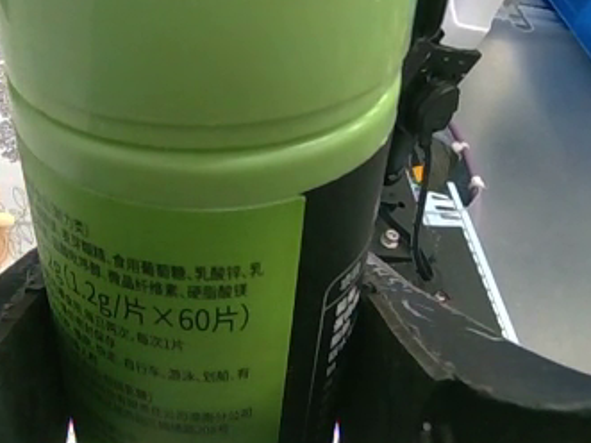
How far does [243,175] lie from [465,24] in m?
0.421

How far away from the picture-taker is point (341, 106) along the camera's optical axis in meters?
0.072

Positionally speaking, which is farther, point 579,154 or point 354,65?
point 579,154

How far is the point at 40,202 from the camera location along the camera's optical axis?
0.270 ft

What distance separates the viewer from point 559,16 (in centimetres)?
85.9

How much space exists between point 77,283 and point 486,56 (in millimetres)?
733

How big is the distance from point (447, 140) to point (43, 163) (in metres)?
0.582

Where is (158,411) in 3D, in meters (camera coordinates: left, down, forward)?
(0.019, 0.026, 0.095)

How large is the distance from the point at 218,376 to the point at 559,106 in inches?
28.08

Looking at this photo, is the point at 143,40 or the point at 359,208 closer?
the point at 143,40

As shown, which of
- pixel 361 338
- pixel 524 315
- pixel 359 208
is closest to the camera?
pixel 359 208

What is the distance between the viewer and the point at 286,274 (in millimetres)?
83

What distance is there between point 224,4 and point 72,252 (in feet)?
0.128

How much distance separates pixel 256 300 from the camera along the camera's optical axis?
0.084 metres

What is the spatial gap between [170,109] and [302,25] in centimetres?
1.4

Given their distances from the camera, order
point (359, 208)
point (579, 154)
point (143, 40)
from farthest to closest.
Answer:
point (579, 154)
point (359, 208)
point (143, 40)

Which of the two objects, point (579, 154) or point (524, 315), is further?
point (579, 154)

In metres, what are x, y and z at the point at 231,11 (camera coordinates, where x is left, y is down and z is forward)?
(0.006, -0.018, 0.059)

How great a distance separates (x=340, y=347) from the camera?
0.106 m

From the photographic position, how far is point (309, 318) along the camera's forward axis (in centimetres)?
9.2

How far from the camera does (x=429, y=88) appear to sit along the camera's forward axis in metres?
0.468

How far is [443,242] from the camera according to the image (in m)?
0.557

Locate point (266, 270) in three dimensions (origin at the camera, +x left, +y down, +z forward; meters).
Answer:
(0.003, 0.006, 0.081)
